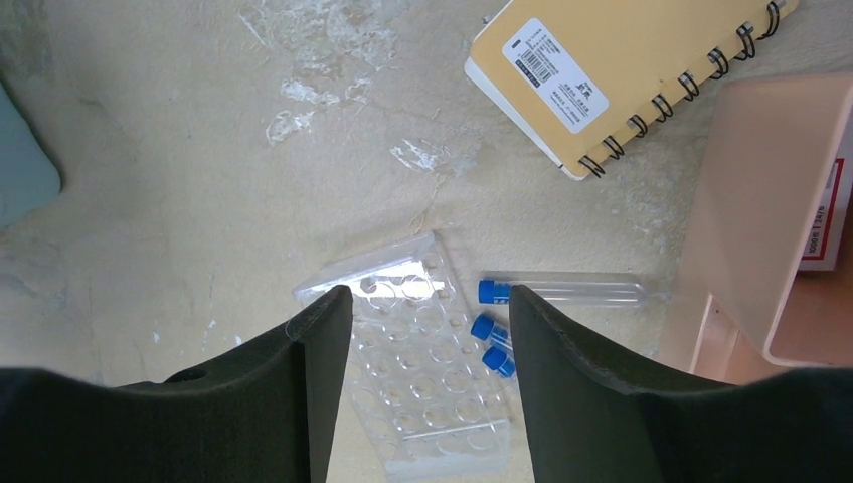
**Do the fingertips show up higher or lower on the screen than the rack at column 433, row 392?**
The fingertips are higher in the picture.

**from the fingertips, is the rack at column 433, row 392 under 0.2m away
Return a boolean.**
True

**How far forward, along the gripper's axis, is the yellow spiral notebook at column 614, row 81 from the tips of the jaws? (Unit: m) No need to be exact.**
0.09m or so.

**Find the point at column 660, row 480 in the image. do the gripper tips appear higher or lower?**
The gripper tips are higher in the image.

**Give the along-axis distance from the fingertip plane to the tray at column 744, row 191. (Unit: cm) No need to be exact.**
It's 3cm.

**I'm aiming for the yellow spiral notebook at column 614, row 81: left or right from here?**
Right, judging by the image.

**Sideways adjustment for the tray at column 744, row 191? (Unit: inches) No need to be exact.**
For the tray at column 744, row 191: 4in right.

